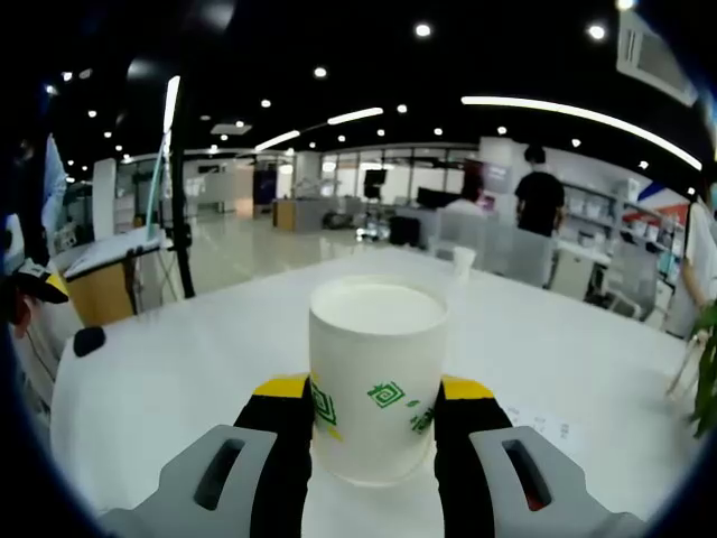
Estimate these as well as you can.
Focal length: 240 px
1. If I'm looking through this camera, how far away is the surface at [503, 183]? A rough figure will do.
Roughly 2.4 m from the viewpoint.
2. I'm trying to tell which is farther from the camera, the surface at [543, 413] or the surface at [357, 205].
The surface at [357, 205], it's more distant.
3. How far into the scene is the surface at [426, 179], counting from the camera? A rough figure will do.
Its depth is about 5.5 m.
4. Can you measure the surface at [203, 262] to the surface at [415, 178]? A rough figure will do.
5.0 m or so.
5. The surface at [415, 178] and the surface at [491, 288]: which one is nearer to the camera?
Looks like the surface at [491, 288].
6. How far off is the surface at [203, 262] from whoever took this picture? A rough figure will do.
Depth: 3.1 m.
7. Please determine how far apart the surface at [426, 179] and the surface at [491, 288] are. A rough figure will do.
Roughly 5.4 m in a straight line.
8. Based on this photo, what's the distance between the surface at [543, 413] and the surface at [357, 205]? A rough figure will do.
I get 5.9 m.
